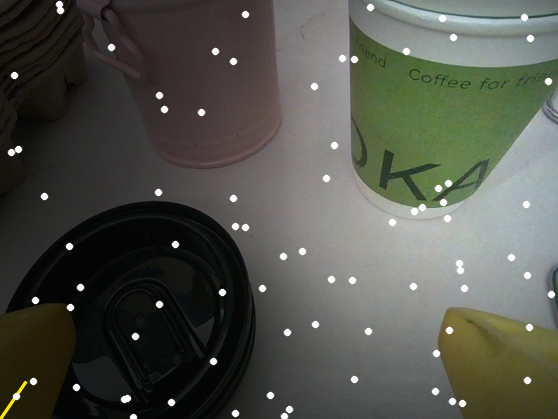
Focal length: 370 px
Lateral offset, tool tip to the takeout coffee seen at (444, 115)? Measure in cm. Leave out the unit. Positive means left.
-6.5
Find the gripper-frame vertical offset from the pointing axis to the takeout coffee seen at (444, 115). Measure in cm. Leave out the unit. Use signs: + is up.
3.8
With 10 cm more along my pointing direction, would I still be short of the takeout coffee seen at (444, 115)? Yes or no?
No.
